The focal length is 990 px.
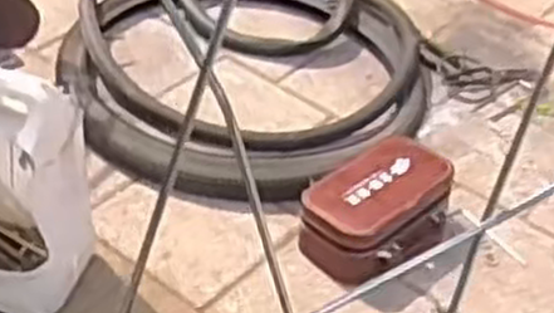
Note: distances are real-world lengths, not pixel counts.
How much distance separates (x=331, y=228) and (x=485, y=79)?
55.5 cm

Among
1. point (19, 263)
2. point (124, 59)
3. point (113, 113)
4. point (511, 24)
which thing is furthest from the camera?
point (511, 24)

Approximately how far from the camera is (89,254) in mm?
1338

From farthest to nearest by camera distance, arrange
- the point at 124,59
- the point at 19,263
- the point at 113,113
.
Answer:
the point at 124,59 > the point at 113,113 > the point at 19,263

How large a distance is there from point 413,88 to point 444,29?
250 mm

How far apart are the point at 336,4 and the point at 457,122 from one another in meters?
0.340

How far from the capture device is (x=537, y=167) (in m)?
1.680

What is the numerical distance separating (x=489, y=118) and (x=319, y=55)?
32.0 cm

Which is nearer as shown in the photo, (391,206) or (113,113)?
(391,206)

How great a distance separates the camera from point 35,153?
1.154m

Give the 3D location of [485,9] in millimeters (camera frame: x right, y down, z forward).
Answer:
(410, -290, 1948)

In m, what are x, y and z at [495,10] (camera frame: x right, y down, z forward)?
(0.429, -0.286, 1.945)

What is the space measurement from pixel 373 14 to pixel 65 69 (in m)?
0.587

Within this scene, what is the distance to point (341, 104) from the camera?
1699 mm

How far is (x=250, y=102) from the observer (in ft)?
5.551

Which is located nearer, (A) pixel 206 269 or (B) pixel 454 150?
(A) pixel 206 269

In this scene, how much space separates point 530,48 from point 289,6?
0.454m

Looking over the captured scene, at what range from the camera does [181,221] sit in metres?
1.477

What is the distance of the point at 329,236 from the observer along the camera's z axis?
140.6 cm

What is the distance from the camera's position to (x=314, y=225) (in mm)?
1405

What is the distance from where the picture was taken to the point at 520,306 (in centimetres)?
141.0

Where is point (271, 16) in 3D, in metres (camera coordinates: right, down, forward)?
(-0.009, -0.259, 1.825)

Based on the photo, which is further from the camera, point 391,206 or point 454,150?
point 454,150
